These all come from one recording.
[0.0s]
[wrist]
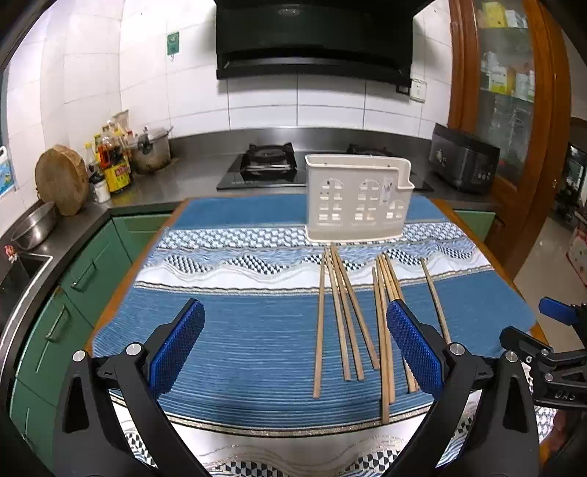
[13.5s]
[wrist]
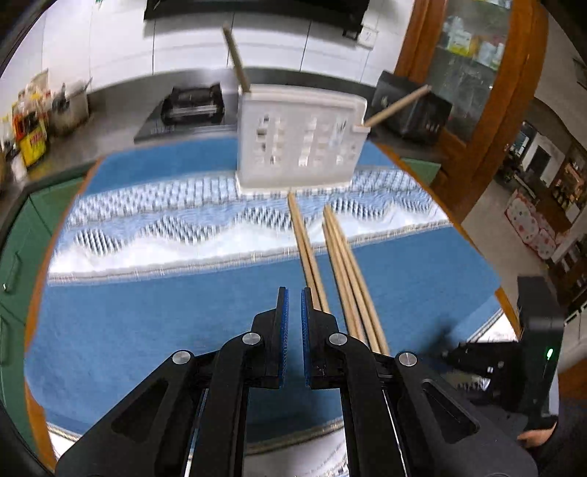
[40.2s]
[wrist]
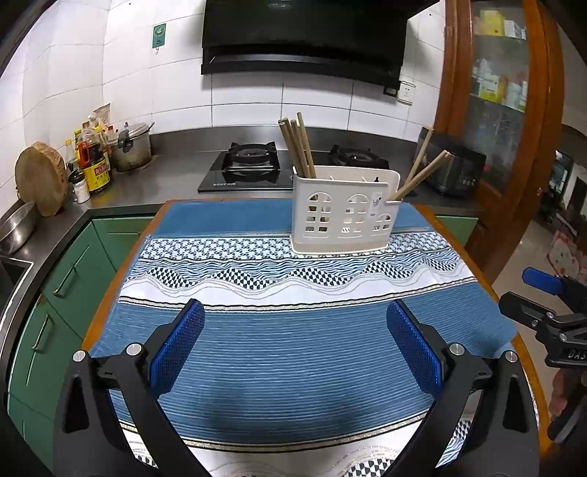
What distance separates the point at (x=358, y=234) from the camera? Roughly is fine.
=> 15 inches
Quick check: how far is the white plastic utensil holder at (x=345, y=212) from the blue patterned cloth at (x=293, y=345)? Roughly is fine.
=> 8 inches
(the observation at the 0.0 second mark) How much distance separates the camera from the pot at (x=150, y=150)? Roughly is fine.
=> 31 inches
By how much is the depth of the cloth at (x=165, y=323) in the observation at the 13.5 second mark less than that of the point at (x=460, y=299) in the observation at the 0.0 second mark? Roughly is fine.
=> 4 inches
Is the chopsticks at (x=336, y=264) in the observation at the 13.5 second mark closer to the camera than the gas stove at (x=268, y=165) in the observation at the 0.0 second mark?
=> yes
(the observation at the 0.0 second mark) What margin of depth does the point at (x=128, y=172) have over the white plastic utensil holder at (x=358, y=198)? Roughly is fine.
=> 17 inches
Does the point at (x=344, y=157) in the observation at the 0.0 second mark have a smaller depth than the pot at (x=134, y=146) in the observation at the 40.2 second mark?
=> yes
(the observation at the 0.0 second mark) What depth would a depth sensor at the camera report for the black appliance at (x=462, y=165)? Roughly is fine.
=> 26 inches
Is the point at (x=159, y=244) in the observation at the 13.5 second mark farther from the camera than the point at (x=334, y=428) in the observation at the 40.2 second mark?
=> yes
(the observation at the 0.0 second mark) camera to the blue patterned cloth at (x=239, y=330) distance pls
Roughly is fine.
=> 10 inches
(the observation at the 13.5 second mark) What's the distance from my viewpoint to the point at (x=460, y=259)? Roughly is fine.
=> 12 inches
